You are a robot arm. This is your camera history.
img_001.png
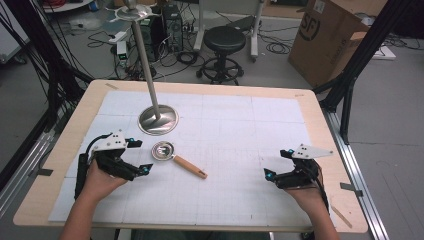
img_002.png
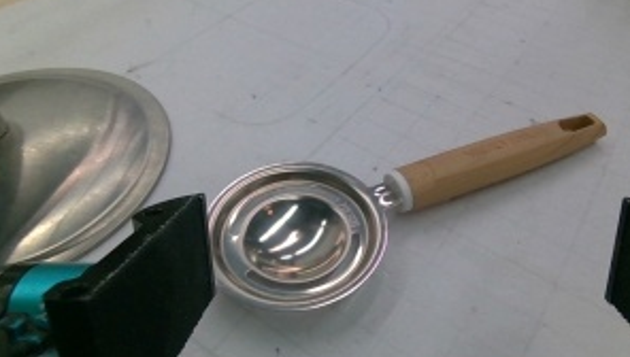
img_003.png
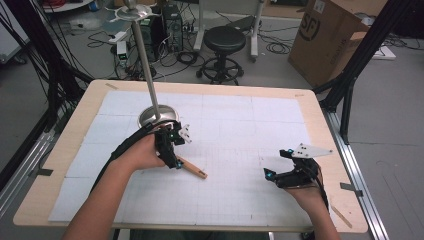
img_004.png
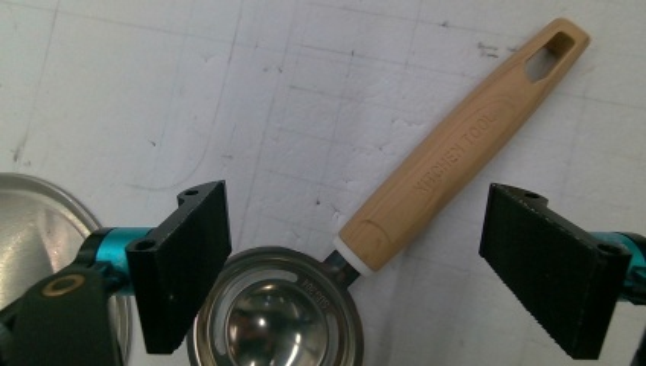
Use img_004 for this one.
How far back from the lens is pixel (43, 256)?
roughly 162 millimetres
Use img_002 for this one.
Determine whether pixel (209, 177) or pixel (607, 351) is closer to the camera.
pixel (607, 351)
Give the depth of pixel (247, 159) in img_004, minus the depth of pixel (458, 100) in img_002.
-106 millimetres
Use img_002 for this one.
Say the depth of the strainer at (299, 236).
roughly 187 millimetres
